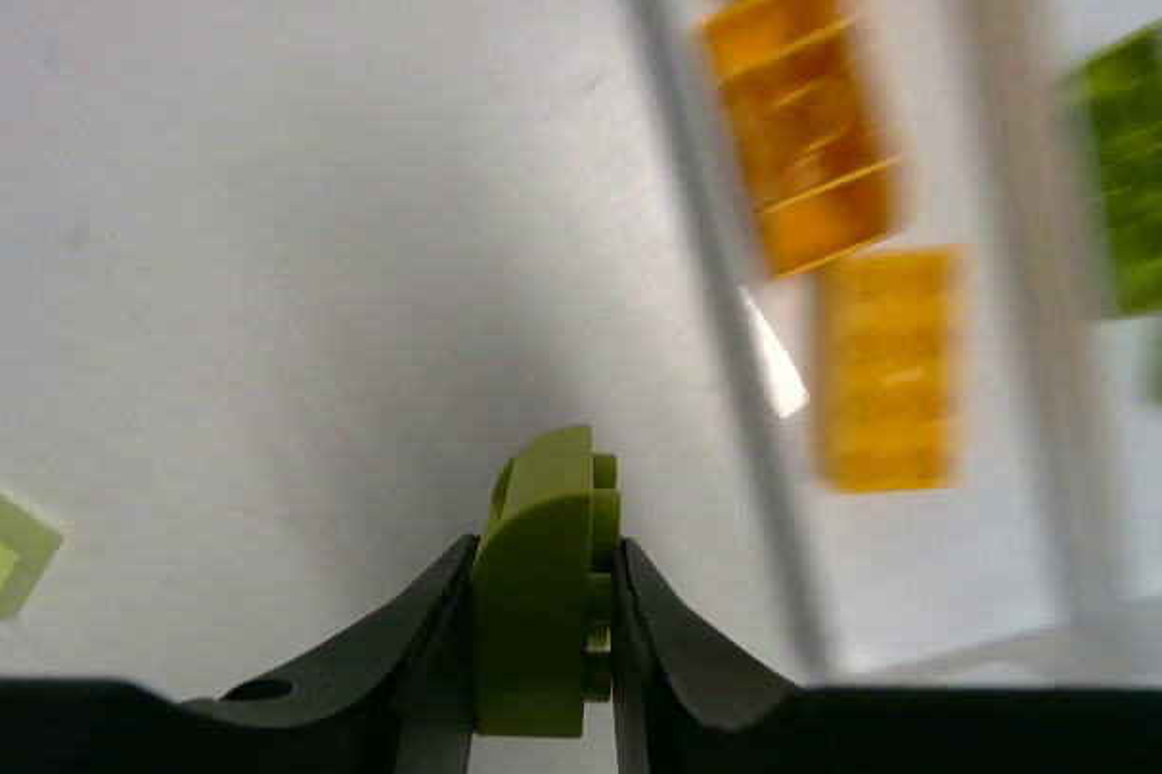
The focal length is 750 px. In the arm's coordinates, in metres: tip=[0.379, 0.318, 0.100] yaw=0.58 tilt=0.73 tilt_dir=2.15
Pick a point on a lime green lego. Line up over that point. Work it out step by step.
Lime green lego: pixel (538, 577)
Spot straight below the gripper: (548, 552)
Gap right in the image ~ -0.001 m
Gap up in the image ~ 0.003 m
Image right, in the arm's axes = (cos(yaw), sin(yaw)) = (cos(0.58), sin(0.58)) = (0.836, 0.548)
Image up, in the arm's axes = (-sin(yaw), cos(yaw)) = (-0.548, 0.836)
Move = gap right * image right + gap up * image up = -0.001 * (0.836, 0.548) + 0.003 * (-0.548, 0.836) = (-0.002, 0.002) m
Goal = tip + move = (0.379, 0.318) + (-0.002, 0.002) = (0.377, 0.320) m
Length of the move = sqrt((-0.002)**2 + 0.002**2) = 0.003 m
Lined up before moving (within 0.02 m)? 0.003 < 0.02, so yes
